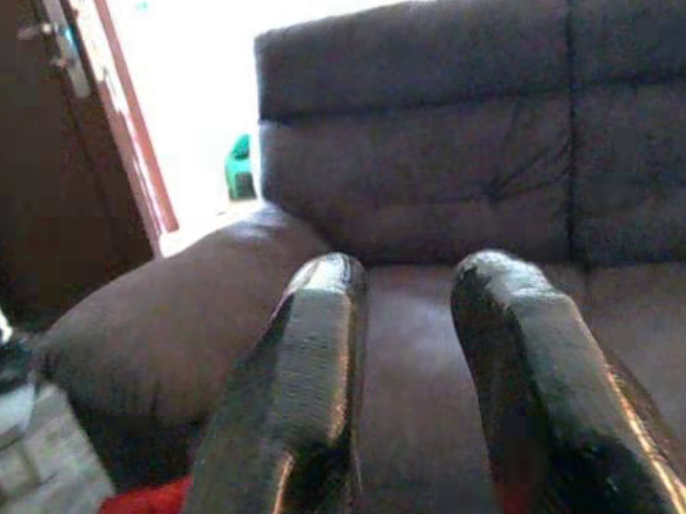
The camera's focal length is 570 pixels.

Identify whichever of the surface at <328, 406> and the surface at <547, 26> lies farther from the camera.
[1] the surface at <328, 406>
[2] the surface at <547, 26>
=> 2
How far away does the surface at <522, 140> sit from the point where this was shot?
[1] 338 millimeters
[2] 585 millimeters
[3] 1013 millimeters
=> 3
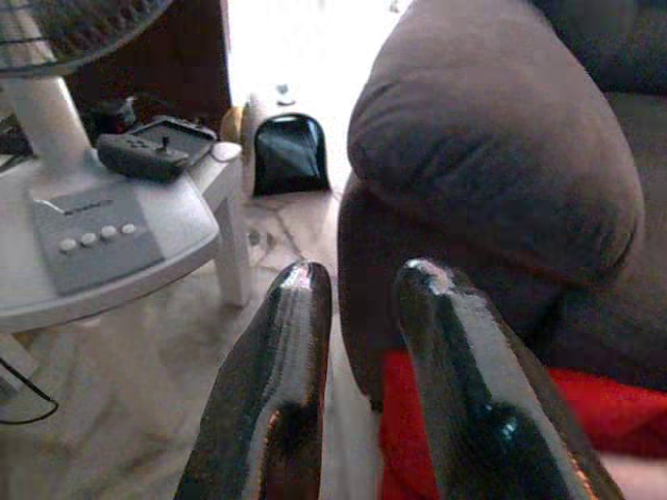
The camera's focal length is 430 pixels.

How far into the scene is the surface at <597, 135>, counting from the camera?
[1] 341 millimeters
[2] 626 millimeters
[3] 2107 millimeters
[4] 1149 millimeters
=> 1
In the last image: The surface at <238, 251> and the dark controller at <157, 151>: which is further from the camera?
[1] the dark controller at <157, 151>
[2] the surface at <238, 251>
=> 2
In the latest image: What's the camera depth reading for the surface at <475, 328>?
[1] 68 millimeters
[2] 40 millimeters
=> 1
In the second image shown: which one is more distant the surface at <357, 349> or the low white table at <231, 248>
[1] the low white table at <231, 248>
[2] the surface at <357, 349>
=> 1
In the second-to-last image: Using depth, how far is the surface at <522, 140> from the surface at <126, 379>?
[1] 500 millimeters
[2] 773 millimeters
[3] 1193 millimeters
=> 2
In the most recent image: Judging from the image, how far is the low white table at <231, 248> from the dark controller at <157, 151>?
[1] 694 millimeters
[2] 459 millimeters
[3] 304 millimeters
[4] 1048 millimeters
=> 3
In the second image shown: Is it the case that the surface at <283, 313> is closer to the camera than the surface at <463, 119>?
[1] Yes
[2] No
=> 1
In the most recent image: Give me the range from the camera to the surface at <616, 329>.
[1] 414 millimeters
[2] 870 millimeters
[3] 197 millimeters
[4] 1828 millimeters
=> 1
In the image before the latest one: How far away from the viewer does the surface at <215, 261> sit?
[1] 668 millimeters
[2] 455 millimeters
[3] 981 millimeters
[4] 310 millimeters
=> 3
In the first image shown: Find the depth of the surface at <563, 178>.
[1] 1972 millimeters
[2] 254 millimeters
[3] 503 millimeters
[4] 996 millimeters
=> 4
